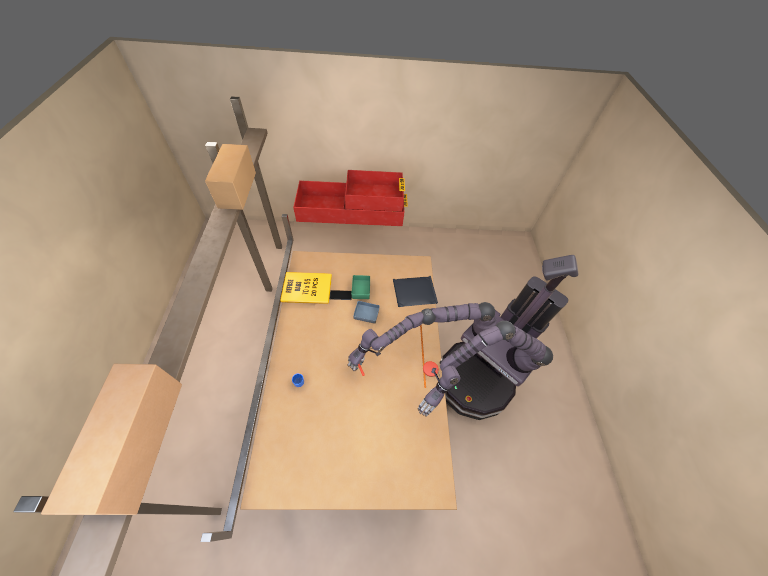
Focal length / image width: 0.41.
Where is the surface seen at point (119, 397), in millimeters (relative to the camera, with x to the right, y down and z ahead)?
(-900, 372, 1132)

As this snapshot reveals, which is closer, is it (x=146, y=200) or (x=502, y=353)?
(x=502, y=353)

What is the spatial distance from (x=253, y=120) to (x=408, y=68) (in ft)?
4.45

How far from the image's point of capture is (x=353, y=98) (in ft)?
8.81

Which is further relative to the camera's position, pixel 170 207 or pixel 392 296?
pixel 170 207

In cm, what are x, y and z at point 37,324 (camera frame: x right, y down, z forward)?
(-195.2, 20.6, 187.5)

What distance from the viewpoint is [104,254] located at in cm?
233.3

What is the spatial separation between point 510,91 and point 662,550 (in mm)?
3335

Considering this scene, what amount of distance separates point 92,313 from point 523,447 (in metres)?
3.25

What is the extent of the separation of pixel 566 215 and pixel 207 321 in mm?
3527

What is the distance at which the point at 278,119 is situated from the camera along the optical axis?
9.271 ft

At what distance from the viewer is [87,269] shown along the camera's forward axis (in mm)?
2196

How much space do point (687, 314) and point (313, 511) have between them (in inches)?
105.32

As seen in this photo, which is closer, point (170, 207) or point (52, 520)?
point (52, 520)

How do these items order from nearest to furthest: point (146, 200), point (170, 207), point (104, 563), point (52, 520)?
point (104, 563) < point (52, 520) < point (146, 200) < point (170, 207)

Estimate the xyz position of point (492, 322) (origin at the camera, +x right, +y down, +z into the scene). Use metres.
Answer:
(0.654, 0.208, 2.005)

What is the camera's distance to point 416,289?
246.3cm

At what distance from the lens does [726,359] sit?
1753 millimetres

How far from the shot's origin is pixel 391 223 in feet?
9.26

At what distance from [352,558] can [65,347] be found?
7.336ft

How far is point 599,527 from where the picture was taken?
2313mm

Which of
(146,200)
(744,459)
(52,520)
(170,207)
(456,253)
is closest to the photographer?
(744,459)

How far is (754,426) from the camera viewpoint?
5.308 ft
